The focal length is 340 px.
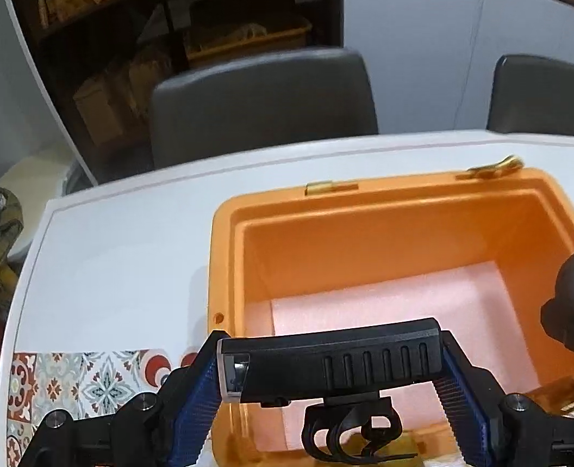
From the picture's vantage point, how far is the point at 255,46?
2.722 feet

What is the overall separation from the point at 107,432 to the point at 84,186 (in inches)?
49.56

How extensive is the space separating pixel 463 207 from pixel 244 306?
192mm

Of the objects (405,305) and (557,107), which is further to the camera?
(557,107)

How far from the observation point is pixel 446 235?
28.1 cm

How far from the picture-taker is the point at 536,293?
0.825 feet

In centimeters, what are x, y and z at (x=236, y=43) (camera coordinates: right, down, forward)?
(-15.5, -53.1, 82.5)

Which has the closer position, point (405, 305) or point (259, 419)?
point (259, 419)

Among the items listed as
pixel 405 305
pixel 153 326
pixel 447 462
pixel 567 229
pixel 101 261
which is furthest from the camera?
pixel 101 261

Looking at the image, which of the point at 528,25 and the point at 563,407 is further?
the point at 528,25

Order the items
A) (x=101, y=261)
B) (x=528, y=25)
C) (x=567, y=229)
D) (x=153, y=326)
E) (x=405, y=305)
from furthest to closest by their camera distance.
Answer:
(x=528, y=25) > (x=101, y=261) > (x=153, y=326) > (x=405, y=305) > (x=567, y=229)

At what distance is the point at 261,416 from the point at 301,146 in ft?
1.329

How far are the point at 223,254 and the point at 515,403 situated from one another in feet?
0.622

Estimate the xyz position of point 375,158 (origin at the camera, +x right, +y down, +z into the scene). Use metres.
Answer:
(0.129, -0.112, 0.475)

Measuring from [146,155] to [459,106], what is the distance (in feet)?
3.382

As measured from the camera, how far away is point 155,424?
0.071 metres

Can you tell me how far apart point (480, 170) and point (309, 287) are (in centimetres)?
19.5

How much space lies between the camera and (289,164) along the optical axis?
0.486 metres

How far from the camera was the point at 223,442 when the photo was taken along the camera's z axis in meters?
0.148

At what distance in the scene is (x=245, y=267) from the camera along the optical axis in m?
0.240

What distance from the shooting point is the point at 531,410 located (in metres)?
0.059

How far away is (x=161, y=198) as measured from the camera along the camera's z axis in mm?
479

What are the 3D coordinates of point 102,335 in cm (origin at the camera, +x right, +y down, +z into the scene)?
(-23.2, 11.9, 35.5)
